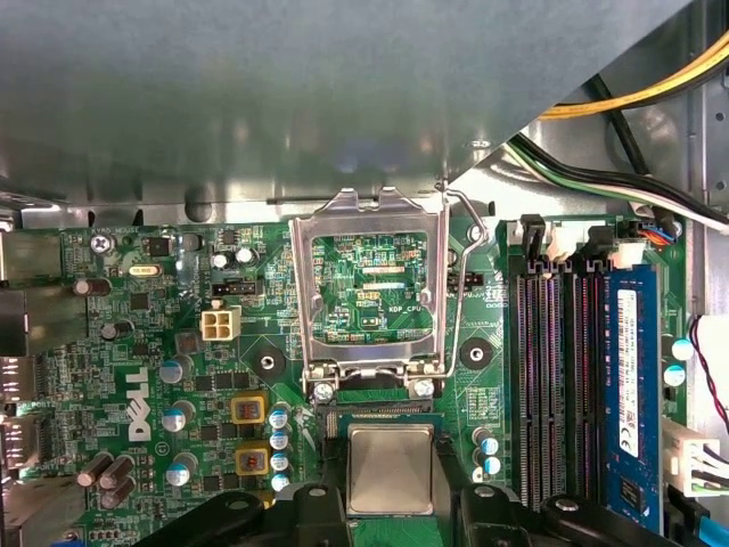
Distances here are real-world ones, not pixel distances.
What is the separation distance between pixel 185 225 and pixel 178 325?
3.6cm

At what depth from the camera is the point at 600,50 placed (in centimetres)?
5.2

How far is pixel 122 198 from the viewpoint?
15.0cm

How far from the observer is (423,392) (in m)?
0.161

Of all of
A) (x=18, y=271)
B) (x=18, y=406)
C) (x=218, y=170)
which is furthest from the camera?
(x=18, y=406)

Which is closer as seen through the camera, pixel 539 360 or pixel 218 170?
pixel 218 170

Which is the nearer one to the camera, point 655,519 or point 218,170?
point 218,170

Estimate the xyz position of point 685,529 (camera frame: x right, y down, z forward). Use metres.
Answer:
(0.109, 0.085, 0.151)

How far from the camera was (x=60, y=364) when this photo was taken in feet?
0.518

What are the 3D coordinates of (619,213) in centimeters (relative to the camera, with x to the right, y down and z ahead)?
(9.8, -2.5, 17.3)

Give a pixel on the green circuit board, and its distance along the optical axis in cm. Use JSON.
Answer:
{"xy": [172, 342], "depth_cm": 16.0}

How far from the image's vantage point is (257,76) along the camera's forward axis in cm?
5.7

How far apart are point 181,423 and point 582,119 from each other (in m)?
0.186

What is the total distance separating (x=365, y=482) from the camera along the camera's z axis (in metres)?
0.154

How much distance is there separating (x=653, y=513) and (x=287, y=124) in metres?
0.154

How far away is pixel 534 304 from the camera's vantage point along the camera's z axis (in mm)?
161

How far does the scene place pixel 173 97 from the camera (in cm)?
6.3

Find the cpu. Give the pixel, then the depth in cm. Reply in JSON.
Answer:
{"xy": [392, 467], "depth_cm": 15.5}

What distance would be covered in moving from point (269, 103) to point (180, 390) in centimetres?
12.6
